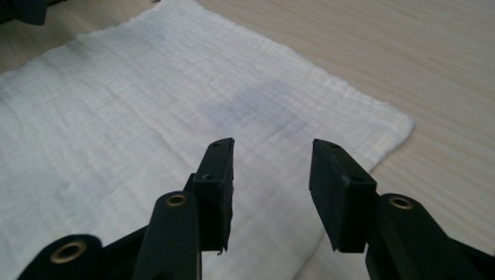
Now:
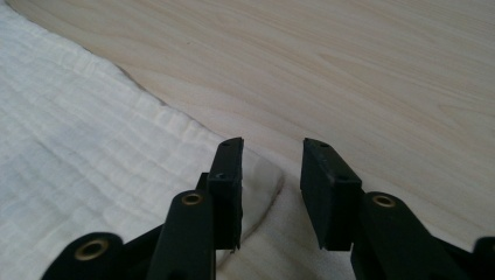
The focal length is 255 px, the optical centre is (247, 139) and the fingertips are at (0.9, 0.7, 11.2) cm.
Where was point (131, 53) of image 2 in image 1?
[294, 42]
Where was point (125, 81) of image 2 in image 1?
[300, 58]
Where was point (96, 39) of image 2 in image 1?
[268, 31]
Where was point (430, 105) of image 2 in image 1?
out of view
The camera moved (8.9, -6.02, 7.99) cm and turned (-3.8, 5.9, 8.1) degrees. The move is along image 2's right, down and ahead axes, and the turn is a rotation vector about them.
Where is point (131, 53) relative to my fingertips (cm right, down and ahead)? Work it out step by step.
Same point in image 1: (294, 42)
Lens distortion: small
With the camera's turn undone = (294, 42) rotated by (3.8, -5.9, -8.1) degrees = (253, 19)
Parallax in x = 253 - 131 = 122 px
Pixels from centre = 253 - 247 = 6 px
Depth = (focal length * move right - pixels from centre * move ahead) / parallax = (255 * 8.9 - 6 * 7.99) / 122 = (2269.5 - 47.94) / 122 = 2221.56 / 122 = 18.2 cm
Right of the camera: about -8.3 cm
Down from the camera: about -6.3 cm
From the fingertips = (right, down, depth) - fingertips = (-8.3, -6.3, 18.2) - (0.9, 0.7, 11.2) = (-9.2, -7.0, 7.0) cm
Would closing now pinch that exact spot? no
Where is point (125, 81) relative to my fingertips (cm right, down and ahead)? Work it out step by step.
Same point in image 1: (300, 58)
Lens distortion: small
With the camera's turn undone = (300, 58) rotated by (3.8, -5.9, -8.1) degrees = (261, 35)
Parallax in x = 261 - 125 = 136 px
Pixels from centre = 261 - 247 = 14 px
Depth = (focal length * move right - pixels from centre * move ahead) / parallax = (255 * 8.9 - 14 * 7.99) / 136 = (2269.5 - 111.86) / 136 = 2157.64 / 136 = 15.9 cm
Right of the camera = (x - centre x) * depth / focal length = (125 - 247) * 15.9 / 255 = -7.6 cm
Down from the camera = (y - centre y) * depth / focal length = (81 - 139) * 15.9 / 255 = -3.6 cm
From the fingertips = (right, down, depth) - fingertips = (-7.6, -3.6, 15.9) - (0.9, 0.7, 11.2) = (-8.5, -4.3, 4.7) cm
Would closing now pinch that exact spot? no
